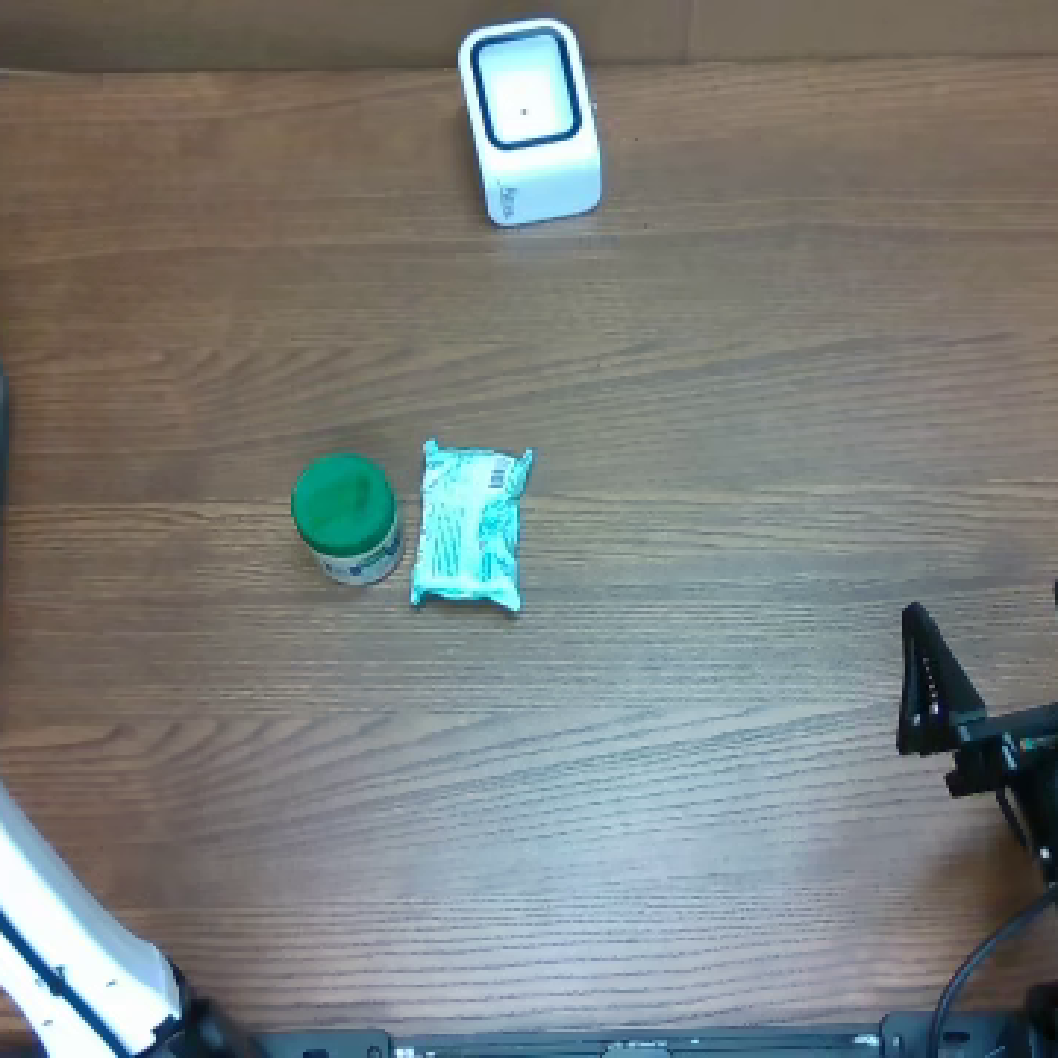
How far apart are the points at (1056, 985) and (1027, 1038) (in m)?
0.03
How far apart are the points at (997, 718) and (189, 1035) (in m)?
0.43
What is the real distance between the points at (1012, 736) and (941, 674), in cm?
4.6
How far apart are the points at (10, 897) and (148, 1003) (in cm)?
9.5
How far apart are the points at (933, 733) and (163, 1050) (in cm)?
41.9
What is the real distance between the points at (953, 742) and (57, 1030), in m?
0.47
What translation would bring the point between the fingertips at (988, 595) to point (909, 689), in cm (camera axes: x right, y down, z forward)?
-4.9, 5.0, -1.7
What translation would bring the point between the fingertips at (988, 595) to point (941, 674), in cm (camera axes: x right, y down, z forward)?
-4.1, 3.8, -5.4
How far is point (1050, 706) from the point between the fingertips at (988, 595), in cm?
8.4
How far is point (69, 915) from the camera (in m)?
0.63
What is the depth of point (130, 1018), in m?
0.66
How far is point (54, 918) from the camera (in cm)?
62.6
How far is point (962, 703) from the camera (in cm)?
68.1
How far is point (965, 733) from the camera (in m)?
0.67
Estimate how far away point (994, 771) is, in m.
0.68
